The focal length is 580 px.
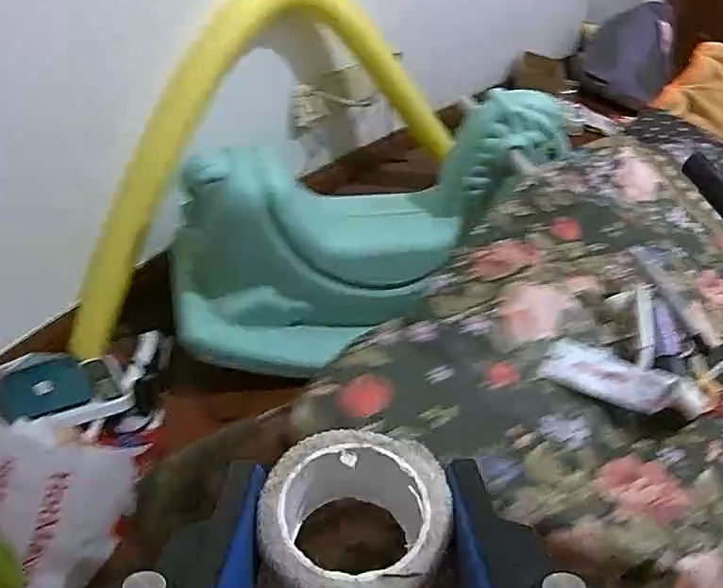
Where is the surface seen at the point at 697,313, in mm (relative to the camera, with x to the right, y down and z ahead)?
(275, 12, 417)

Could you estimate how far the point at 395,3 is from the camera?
3.500ft

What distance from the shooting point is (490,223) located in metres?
0.480

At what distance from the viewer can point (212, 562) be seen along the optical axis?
8.1cm

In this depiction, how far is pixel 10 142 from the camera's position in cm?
62.0

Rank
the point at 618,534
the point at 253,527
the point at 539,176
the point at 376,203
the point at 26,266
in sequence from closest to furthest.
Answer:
the point at 253,527
the point at 618,534
the point at 539,176
the point at 26,266
the point at 376,203

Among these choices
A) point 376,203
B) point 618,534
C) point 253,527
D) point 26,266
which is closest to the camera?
point 253,527

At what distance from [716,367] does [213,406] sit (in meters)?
0.699

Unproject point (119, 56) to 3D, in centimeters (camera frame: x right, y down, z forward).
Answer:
(-32.1, -32.3, 68.3)

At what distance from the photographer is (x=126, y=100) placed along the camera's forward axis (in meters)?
0.735

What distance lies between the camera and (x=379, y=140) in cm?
131.4

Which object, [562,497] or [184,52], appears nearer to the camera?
[562,497]

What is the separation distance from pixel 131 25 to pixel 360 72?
52.9 cm

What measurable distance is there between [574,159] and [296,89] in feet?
2.080

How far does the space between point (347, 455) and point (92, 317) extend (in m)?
0.835

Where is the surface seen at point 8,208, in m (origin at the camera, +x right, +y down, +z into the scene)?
(-0.470, -0.122, 0.667)

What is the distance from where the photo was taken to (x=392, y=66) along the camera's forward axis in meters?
0.999

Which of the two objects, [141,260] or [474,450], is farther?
[141,260]

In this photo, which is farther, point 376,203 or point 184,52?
point 376,203

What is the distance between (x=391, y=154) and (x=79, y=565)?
1082 mm

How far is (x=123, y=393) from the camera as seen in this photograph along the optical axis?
30.66 inches

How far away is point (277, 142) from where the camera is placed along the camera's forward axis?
3.403 ft

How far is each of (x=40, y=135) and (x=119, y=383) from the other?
0.376 metres
